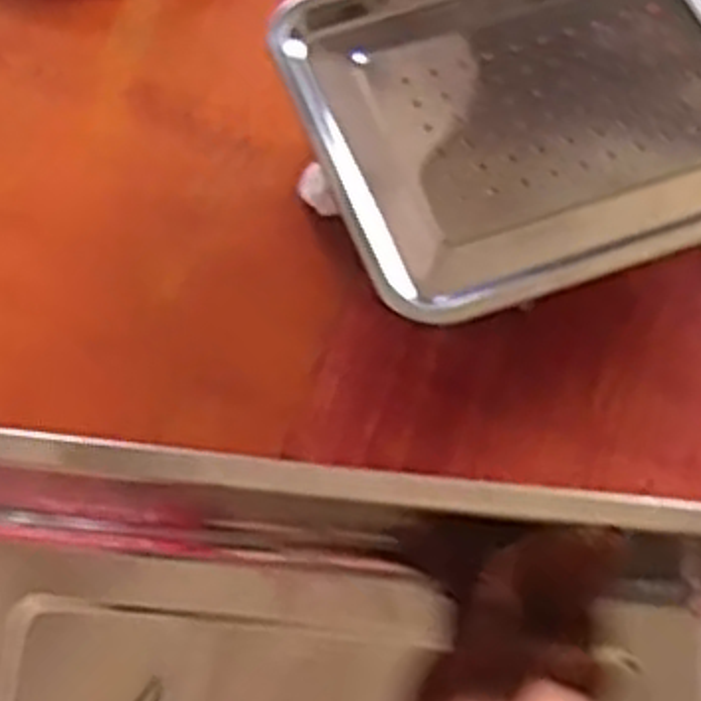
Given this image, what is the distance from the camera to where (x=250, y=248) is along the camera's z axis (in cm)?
84.6

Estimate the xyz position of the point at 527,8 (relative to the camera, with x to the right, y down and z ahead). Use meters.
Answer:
(0.122, -0.239, 0.833)

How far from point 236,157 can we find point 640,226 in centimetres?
30.1

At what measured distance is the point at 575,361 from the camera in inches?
32.39

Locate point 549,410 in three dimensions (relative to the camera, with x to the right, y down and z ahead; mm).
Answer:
(133, 40, 815)

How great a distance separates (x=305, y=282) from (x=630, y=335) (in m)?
0.225

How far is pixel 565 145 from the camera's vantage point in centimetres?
78.6

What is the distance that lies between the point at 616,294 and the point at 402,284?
19.7 cm

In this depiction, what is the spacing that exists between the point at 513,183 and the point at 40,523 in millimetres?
433

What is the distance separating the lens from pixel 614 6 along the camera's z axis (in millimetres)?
844

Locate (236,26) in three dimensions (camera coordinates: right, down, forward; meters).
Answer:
(-0.090, -0.254, 0.914)

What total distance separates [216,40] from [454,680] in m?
0.603

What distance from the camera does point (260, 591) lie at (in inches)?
42.02

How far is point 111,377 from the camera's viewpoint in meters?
0.799

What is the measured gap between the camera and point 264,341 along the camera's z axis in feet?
2.677

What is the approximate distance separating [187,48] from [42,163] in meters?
0.150

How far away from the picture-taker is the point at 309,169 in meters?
0.855

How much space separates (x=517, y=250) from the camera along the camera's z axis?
0.759 meters
